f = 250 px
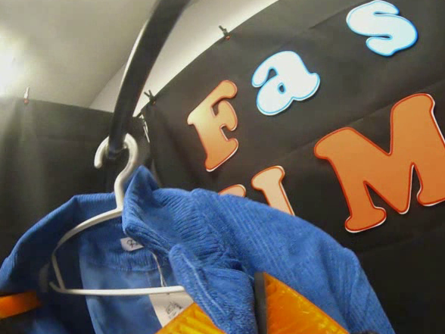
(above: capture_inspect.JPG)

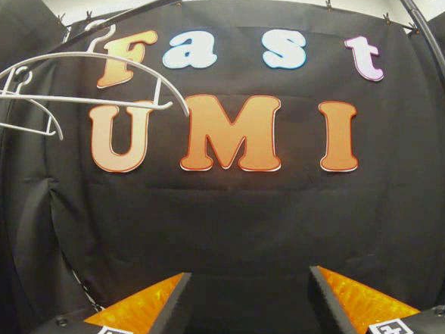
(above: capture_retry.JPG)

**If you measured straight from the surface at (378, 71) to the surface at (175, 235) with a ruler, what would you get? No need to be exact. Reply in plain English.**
The direct distance between the surface at (378, 71) and the surface at (175, 235) works out to 51 inches.

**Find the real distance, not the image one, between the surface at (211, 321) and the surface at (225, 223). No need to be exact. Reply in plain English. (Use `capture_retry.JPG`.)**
Straight-line distance, the surface at (211, 321) to the surface at (225, 223): 22 inches.

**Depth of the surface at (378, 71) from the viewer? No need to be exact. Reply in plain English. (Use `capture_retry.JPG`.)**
The range from the camera to the surface at (378, 71) is 37 inches.

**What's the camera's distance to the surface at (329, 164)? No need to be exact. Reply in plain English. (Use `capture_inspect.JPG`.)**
From the lens, the surface at (329, 164) is about 25 inches away.

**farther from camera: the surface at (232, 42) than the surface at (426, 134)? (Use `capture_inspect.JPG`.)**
yes

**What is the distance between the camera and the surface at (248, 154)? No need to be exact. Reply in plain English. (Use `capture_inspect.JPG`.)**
From where the picture was taken, the surface at (248, 154) is about 33 inches away.

